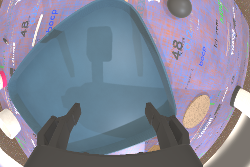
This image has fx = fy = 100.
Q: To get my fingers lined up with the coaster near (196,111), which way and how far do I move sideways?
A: right by 8 in
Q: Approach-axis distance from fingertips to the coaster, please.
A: ~1 in
